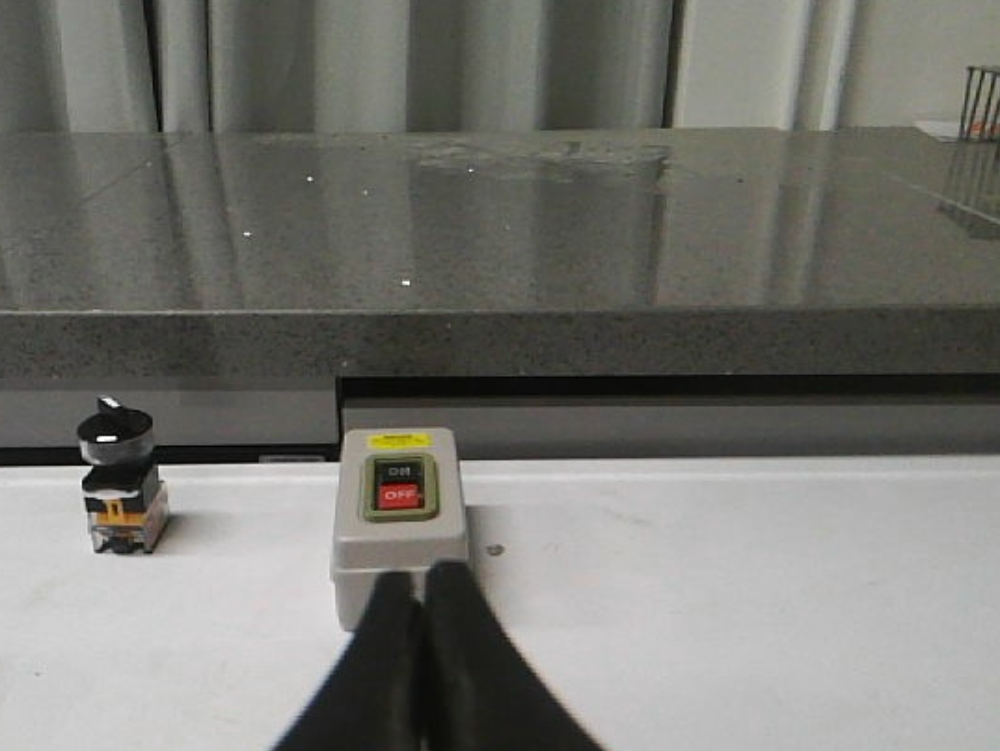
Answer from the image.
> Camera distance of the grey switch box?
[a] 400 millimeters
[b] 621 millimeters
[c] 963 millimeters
a
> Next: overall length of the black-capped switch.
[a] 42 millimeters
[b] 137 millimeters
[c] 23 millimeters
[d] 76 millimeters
d
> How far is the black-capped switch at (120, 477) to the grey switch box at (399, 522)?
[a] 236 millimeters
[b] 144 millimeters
b
